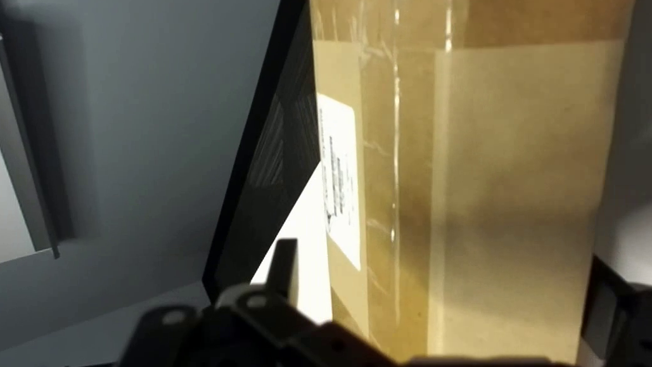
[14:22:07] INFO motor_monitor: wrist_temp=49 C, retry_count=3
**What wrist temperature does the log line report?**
The log line reports a wrist temperature of 49 C.

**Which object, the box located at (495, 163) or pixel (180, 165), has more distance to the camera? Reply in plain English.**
Pixel (180, 165) is further away.

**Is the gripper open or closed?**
The gripper is open, with its fingers spread apart.

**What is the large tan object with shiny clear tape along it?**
It is a cardboard box.

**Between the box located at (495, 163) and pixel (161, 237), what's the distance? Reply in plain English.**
About 2.52 m, straight-line.

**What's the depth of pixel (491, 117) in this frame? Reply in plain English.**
Roughly 0.11 m.

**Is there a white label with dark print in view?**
Yes, there is.

